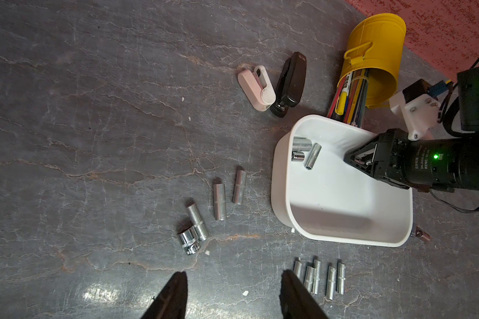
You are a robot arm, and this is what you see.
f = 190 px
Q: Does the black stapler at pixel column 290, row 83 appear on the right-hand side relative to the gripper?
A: Yes.
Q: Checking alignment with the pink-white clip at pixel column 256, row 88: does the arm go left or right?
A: right
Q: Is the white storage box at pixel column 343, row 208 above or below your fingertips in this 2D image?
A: Above.
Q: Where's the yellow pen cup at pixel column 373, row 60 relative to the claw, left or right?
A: right
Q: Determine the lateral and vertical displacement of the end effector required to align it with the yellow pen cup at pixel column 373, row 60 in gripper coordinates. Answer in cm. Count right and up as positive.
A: (23.4, 9.7)
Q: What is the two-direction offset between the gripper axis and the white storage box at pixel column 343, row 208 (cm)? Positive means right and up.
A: (20.3, -13.0)
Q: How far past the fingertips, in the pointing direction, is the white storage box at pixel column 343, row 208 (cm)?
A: 22.5
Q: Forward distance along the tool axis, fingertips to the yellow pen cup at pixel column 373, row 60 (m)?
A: 0.301
